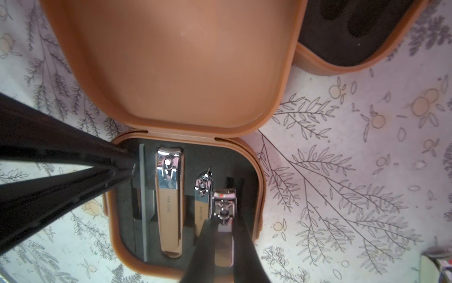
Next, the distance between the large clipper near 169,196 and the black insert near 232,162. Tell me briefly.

roughly 48 mm

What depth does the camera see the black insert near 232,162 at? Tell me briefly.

105 mm.

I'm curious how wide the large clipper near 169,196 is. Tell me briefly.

19 mm

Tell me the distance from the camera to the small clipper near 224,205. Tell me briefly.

About 96 mm.

